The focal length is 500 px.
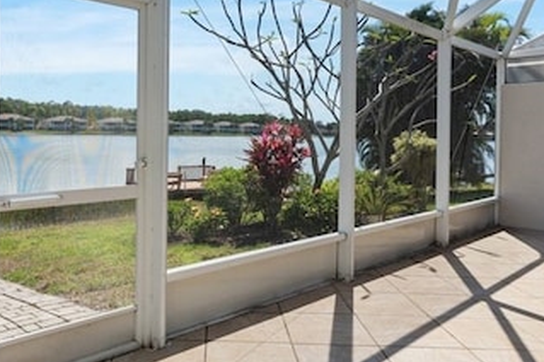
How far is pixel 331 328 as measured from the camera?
3672mm

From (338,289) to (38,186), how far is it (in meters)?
2.83

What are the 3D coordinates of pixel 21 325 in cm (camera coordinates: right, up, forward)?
(-134, -77, 256)

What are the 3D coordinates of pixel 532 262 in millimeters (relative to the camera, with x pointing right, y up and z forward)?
(2734, -838, 5974)

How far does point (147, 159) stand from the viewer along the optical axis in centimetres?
309

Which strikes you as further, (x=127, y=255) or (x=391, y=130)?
(x=391, y=130)

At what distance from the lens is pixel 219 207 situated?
13.1ft

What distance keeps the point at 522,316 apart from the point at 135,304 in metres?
2.92

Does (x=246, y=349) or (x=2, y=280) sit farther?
(x=246, y=349)

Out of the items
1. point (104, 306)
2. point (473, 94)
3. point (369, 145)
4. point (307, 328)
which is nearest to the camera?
point (104, 306)

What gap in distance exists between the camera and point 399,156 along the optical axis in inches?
240

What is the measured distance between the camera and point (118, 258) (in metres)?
3.07

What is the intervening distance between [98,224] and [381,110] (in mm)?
3846

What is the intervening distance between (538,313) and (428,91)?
2.97m

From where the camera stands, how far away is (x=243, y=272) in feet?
12.7

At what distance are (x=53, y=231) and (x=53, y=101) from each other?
74cm

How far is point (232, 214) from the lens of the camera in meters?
4.09

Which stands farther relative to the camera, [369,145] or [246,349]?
[369,145]

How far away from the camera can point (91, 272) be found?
2.94 metres

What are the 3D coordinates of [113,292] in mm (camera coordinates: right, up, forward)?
(-993, -689, 3037)

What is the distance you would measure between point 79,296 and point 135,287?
1.26ft

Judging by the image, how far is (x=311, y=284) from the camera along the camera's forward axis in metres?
4.55

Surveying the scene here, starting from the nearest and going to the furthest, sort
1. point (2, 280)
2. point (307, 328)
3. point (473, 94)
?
point (2, 280) → point (307, 328) → point (473, 94)
